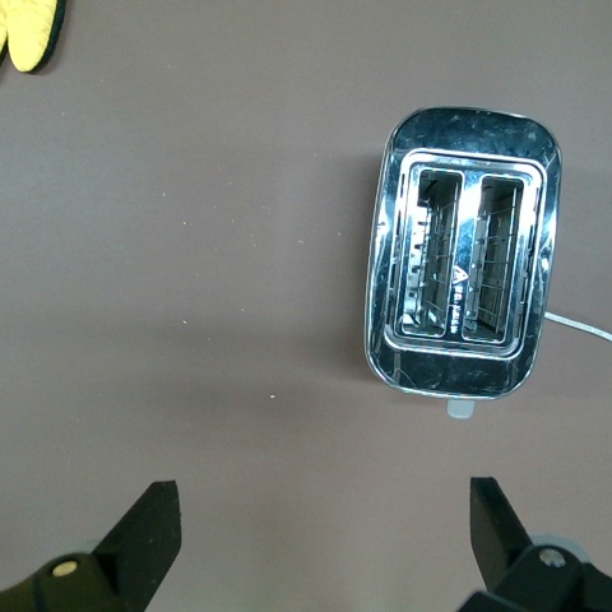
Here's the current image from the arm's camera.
the toaster at pixel (463, 268) gripper-relative location = 10.3 cm to the right; 6.3 cm up; 26.5 cm forward
